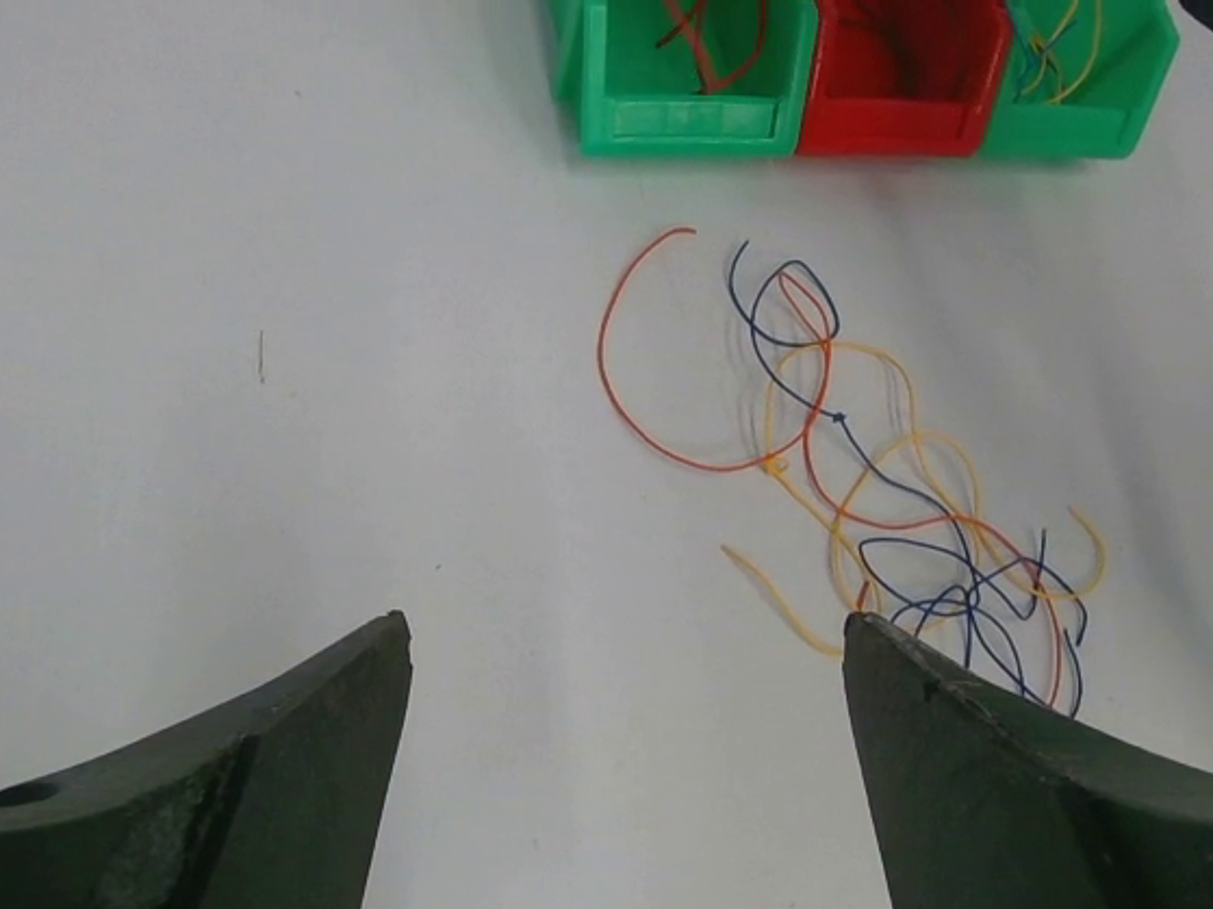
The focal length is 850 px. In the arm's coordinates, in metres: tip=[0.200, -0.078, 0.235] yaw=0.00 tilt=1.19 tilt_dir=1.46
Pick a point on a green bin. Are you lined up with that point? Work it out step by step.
Green bin: at (639, 113)
Going straight down, the gripper lands at: (496, 721)
Offset right in the picture ≈ 0.056 m
Offset up in the picture ≈ 0.293 m
Picture right, in the arm's axes = (cos(yaw), sin(yaw)) = (cos(0.00), sin(0.00)) = (1.000, 0.000)
Picture up, in the arm's axes = (-sin(yaw), cos(yaw)) = (0.000, 1.000)
Move = offset right * picture right + offset up * picture up = 0.056 * (1.000, 0.000) + 0.293 * (0.000, 1.000) = (0.056, 0.293) m
Goal = tip + move = (0.200, -0.078) + (0.056, 0.293) = (0.256, 0.215) m
Length of the move = sqrt(0.056^2 + 0.293^2) = 0.298 m
Lined up (within 0.02 m)? 0.298 >= 0.02, so no
